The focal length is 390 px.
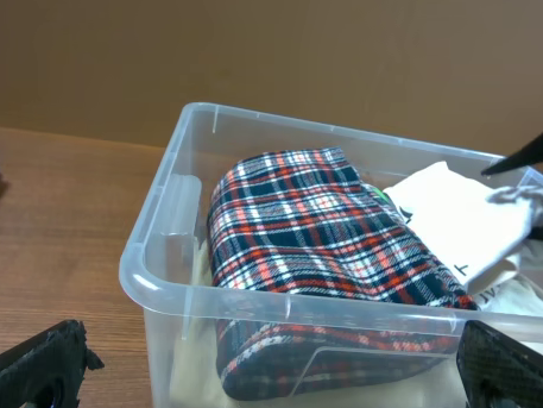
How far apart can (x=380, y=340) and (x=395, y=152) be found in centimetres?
27.9

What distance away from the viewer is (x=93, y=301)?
31.6 cm

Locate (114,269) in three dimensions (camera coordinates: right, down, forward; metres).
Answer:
(-0.142, 0.059, 0.351)

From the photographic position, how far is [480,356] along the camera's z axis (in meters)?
0.084

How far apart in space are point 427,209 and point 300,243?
158mm

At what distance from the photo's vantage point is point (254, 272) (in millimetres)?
234

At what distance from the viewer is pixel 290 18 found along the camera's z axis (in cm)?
52.0

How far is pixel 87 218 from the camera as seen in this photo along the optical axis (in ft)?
1.347

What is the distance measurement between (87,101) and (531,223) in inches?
21.85

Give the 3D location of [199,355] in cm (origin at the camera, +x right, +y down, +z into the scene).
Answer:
(-3.7, 7.7, 19.8)

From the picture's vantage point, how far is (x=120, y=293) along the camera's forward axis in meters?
0.329

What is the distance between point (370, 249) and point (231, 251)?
0.096m

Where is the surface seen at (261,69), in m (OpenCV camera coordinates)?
(-0.014, -0.193, 0.553)

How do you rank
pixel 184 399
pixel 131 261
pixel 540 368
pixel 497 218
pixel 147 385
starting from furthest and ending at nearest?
1. pixel 497 218
2. pixel 147 385
3. pixel 184 399
4. pixel 131 261
5. pixel 540 368

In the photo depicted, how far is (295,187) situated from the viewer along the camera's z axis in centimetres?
31.8

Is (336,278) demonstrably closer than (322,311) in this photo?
No

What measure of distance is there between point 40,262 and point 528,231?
1.354ft

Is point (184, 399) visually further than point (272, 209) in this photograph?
No

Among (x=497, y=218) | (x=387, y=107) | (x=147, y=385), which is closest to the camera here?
(x=147, y=385)

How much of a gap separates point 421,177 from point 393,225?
0.442ft

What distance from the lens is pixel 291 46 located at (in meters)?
0.541

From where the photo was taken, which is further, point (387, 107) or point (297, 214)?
point (387, 107)

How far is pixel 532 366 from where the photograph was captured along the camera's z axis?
0.068 meters
